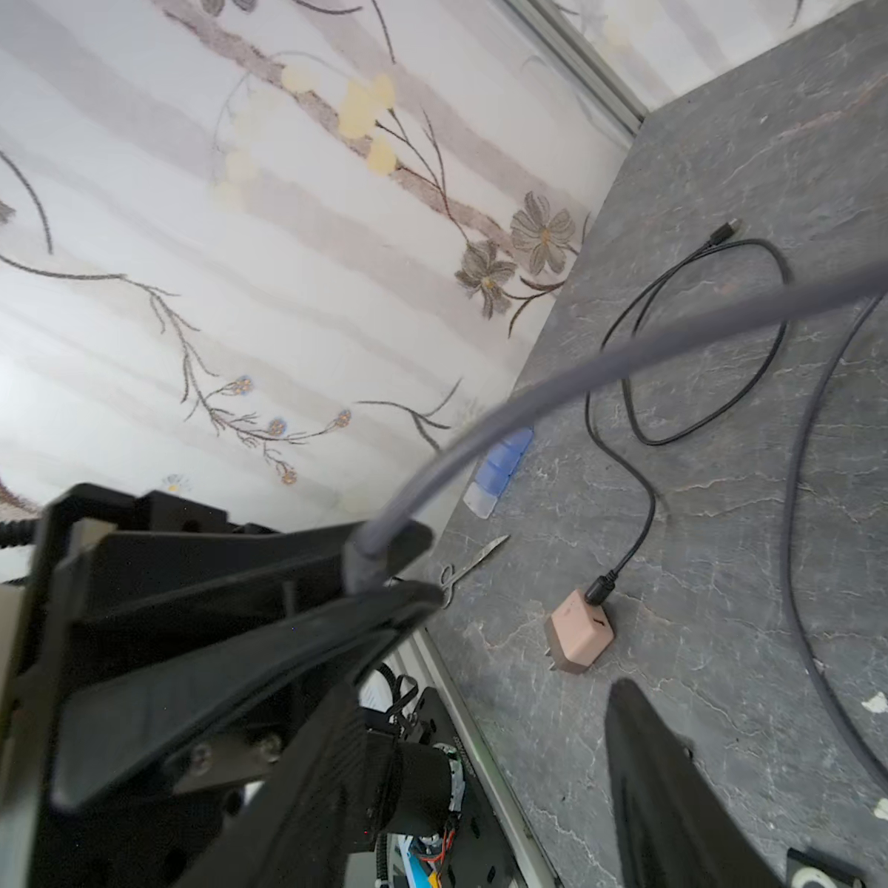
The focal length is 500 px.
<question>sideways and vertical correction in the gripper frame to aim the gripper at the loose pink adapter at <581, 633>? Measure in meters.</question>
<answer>The sideways and vertical offset from the gripper's axis to the loose pink adapter at <581, 633> is 0.078 meters to the right and 0.205 meters down.</answer>
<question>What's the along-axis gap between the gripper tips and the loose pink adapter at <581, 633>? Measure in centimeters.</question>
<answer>To be level with the loose pink adapter at <581, 633>, the gripper must still advance 20.9 centimeters.</answer>
